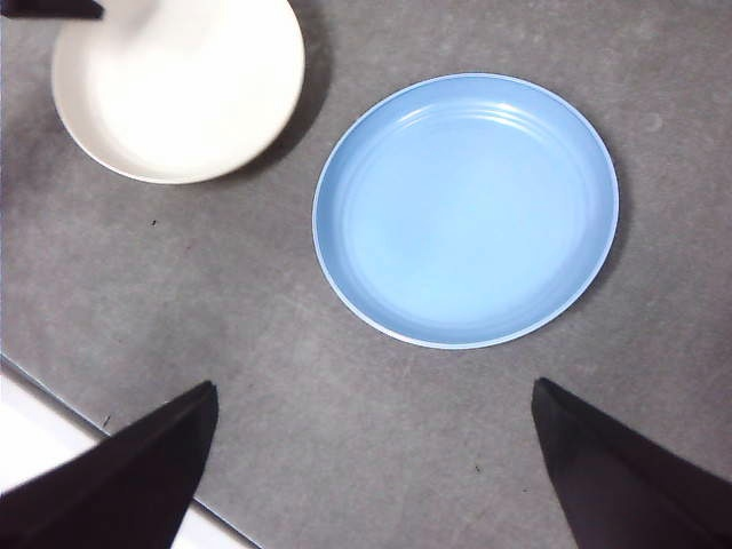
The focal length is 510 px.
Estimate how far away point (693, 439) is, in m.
0.29
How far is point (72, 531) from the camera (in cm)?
7.3
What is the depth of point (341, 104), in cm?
42.0
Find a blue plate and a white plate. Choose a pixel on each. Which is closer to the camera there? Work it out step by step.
Blue plate: pixel (466, 208), depth ≈ 36.1 cm
White plate: pixel (178, 80), depth ≈ 45.4 cm
Comparison: 36.1 < 45.4
Closer: blue plate
